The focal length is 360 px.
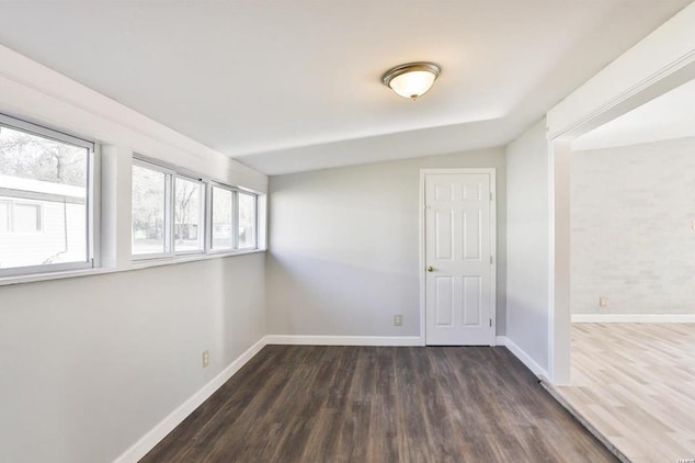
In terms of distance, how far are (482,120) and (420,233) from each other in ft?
5.41

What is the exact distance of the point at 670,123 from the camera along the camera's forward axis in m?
4.40

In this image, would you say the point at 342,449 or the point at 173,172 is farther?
the point at 173,172

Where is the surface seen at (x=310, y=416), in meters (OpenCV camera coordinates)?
(-0.28, 1.39, 2.68)

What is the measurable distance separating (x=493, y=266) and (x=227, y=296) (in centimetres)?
310

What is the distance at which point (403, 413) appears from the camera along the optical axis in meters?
2.72

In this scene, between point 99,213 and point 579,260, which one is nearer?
point 99,213

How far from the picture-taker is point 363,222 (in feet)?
14.7

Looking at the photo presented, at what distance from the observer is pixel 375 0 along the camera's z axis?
4.50 ft

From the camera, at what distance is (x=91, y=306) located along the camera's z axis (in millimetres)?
1839

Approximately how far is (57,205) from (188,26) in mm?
1118

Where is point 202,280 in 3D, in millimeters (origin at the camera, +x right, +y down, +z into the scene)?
(-1202, 404, 2944)

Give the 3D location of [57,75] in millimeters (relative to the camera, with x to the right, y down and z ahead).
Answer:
(-1310, -706, 1607)

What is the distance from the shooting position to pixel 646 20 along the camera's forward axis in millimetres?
1717

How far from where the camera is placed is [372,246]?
4465mm

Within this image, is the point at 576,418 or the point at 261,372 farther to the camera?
the point at 261,372

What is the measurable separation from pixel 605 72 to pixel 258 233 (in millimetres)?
3701

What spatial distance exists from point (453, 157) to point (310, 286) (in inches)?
94.8

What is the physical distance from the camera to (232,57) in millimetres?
1659

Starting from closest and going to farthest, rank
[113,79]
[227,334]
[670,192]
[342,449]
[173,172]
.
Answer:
[113,79], [342,449], [173,172], [227,334], [670,192]

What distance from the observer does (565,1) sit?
150 cm

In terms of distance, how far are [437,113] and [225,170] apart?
78.4 inches

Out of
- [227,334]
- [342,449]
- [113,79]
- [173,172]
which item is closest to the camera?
[113,79]
